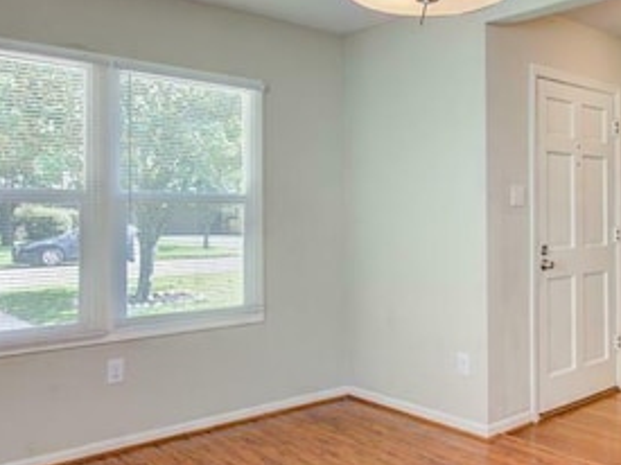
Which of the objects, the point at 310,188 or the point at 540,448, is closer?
the point at 540,448

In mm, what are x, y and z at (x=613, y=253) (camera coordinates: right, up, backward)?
(2081, -148, -4322)

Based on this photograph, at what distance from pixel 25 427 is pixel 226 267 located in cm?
129

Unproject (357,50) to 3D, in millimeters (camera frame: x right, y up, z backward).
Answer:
(337, 1228, -4428)

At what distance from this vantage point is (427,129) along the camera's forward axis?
3.92 m

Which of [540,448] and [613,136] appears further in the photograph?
[613,136]

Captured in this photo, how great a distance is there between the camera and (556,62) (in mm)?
3898

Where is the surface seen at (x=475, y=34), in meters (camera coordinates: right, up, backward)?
(0.93, 1.11, -3.58)

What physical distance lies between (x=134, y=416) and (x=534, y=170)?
2.62m

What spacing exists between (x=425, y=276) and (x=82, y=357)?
6.24 feet

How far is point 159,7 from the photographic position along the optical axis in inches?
150

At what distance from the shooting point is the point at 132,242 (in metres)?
3.78

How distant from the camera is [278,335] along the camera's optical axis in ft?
14.2

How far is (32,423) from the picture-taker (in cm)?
351

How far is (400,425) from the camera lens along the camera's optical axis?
3.93 m

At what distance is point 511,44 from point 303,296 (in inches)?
81.0

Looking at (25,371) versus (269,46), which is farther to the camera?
(269,46)

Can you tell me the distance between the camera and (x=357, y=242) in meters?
4.48

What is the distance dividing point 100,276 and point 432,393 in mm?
1968

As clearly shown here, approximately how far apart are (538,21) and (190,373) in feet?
9.49

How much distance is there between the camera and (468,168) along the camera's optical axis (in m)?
3.66
